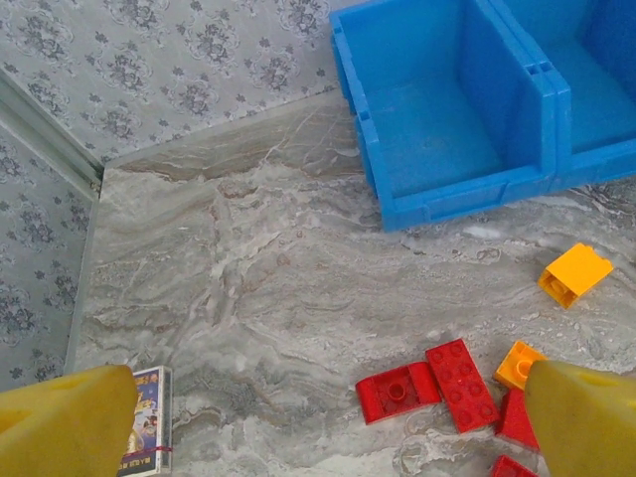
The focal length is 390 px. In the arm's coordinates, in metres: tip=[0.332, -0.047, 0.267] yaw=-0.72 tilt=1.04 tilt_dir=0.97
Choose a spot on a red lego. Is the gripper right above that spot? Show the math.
Red lego: at (464, 392)
Going straight down, the gripper lands at: (396, 460)
Offset right in the image ≈ 0.057 m
Offset up in the image ≈ 0.043 m
Image right, in the arm's axes = (cos(yaw), sin(yaw)) = (cos(-0.72), sin(-0.72)) = (0.752, -0.659)
Image up, in the arm's axes = (-sin(yaw), cos(yaw)) = (0.659, 0.752)
Move = offset right × image right + offset up × image up = 0.057 × (0.752, -0.659) + 0.043 × (0.659, 0.752) = (0.071, -0.005) m
New position = tip + move = (0.332, -0.047) + (0.071, -0.005) = (0.403, -0.052) m
Length of the move = √(0.071² + (-0.005)²) = 0.071 m
Lined up (within 0.02 m)? 0.071 ≥ 0.02, so no
